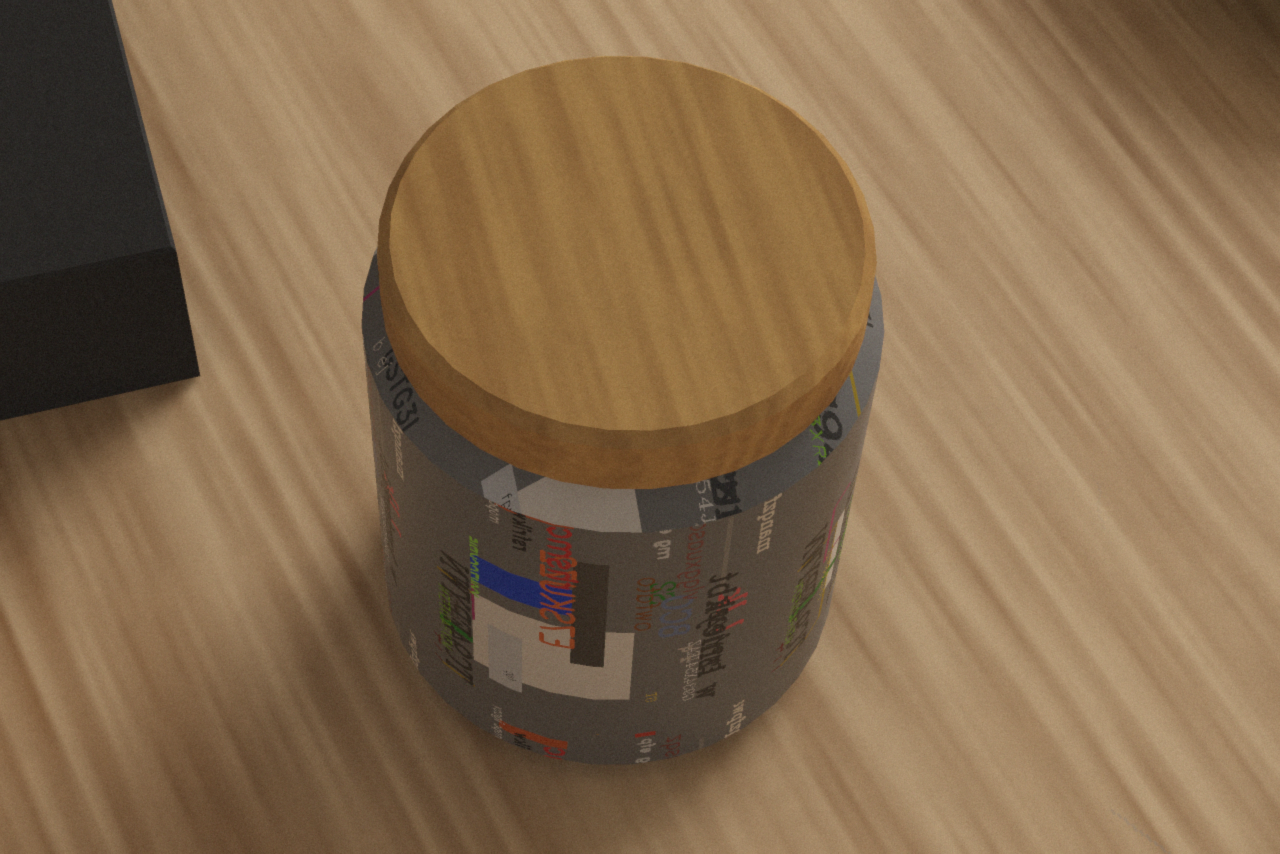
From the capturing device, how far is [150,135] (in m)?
0.525

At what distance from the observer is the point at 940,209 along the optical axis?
522mm

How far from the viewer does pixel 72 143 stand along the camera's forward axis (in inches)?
18.42

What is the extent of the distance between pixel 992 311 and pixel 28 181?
0.196m

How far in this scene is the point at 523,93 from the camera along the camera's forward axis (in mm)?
395

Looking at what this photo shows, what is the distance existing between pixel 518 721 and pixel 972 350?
133 millimetres

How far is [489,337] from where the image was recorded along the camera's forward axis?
14.45 inches

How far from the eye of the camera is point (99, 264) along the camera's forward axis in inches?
17.81

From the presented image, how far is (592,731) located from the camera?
0.428 metres

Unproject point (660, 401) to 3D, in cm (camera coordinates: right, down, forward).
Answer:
(0.3, -0.4, 36.2)

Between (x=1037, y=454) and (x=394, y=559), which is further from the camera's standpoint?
(x=1037, y=454)

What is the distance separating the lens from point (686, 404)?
0.362 m

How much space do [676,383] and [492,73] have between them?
0.632 ft

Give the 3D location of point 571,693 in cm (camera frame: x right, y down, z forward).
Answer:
(-1.2, 4.6, 41.7)

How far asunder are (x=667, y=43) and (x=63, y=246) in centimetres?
15.5

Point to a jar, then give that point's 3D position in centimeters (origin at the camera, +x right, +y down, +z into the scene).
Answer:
[618,402], at (-0.3, -0.4, 36.1)

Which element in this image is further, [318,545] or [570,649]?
[318,545]

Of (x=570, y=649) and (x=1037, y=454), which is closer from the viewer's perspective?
(x=570, y=649)
